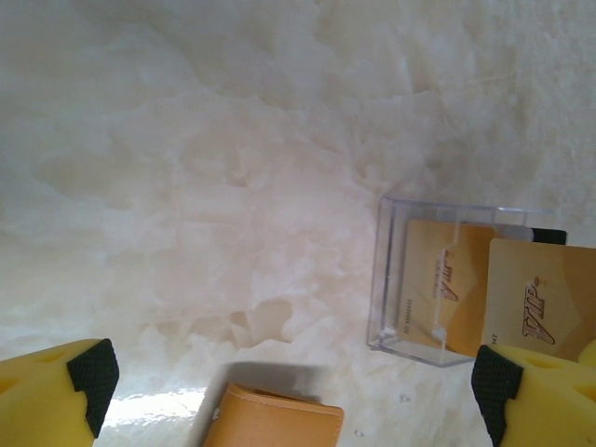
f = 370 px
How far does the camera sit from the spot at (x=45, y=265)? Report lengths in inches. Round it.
5 in.

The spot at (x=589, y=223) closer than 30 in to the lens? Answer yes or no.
Yes.

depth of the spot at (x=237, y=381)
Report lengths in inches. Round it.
8 in.

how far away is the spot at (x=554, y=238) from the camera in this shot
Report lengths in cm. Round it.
24 cm.

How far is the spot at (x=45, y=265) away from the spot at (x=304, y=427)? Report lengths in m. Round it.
0.15 m.

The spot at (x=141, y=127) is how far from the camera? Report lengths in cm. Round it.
15 cm.

